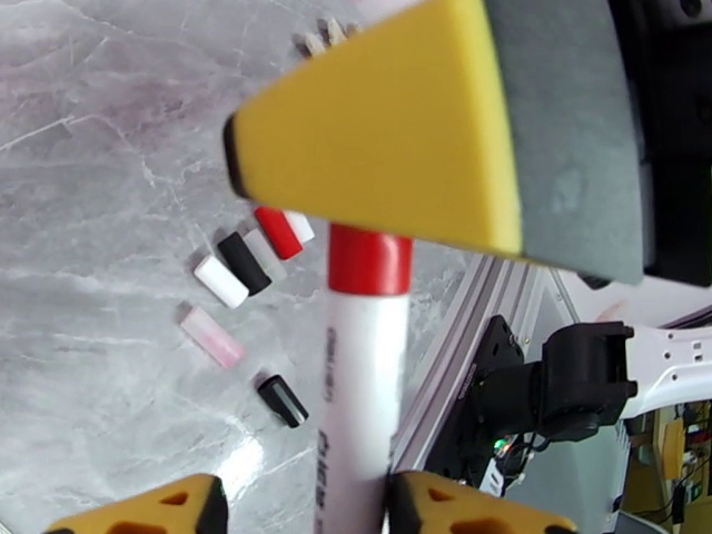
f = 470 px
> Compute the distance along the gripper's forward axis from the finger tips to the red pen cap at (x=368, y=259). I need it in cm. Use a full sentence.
Along where the gripper points, the separation between its tips and the red pen cap at (x=368, y=259) is 0.8 centimetres.
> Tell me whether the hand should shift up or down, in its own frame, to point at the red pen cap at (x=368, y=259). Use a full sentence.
For pointing at the red pen cap at (x=368, y=259), the required vertical shift in the end effector's frame is up.
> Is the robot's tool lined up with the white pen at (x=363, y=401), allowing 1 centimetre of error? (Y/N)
N
